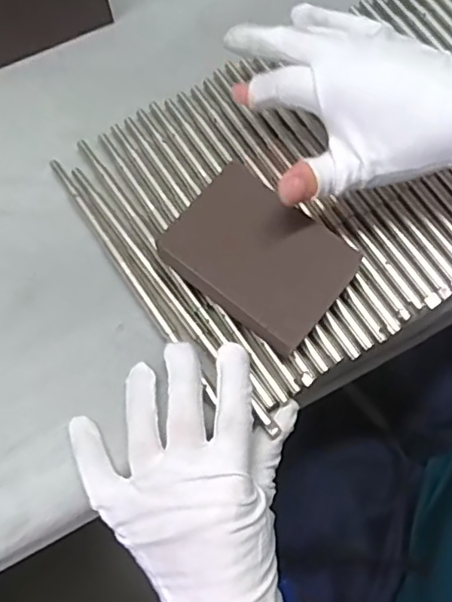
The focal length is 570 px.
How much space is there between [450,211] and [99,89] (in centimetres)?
24.6

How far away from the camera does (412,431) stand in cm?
50.3

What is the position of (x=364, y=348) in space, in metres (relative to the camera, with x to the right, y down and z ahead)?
(0.083, 0.029, 0.329)

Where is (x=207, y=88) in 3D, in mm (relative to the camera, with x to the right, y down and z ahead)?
(-10, -140, 405)

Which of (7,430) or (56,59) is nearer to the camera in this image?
(7,430)

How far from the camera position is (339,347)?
0.33 metres

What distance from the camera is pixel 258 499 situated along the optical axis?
291 mm

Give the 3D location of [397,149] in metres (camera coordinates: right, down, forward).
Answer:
(0.090, -0.077, 0.301)

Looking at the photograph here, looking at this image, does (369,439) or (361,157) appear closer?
(361,157)

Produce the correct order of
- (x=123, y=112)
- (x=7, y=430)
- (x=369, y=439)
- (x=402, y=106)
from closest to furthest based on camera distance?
1. (x=402, y=106)
2. (x=7, y=430)
3. (x=123, y=112)
4. (x=369, y=439)

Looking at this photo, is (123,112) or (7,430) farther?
(123,112)

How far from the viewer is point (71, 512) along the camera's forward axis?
0.31 metres

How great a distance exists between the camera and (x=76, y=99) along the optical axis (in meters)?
0.41

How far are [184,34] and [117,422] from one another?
0.912ft

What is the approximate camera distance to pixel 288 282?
0.33 meters

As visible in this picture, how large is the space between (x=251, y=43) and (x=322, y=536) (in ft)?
1.13

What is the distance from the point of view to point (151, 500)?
0.942 ft

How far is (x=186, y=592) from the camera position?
0.28m

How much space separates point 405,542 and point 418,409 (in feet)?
0.42

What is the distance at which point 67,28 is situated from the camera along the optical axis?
425 millimetres

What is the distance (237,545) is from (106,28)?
0.36 m

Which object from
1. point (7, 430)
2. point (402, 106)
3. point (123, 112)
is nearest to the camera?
point (402, 106)

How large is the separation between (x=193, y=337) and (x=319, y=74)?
0.16m
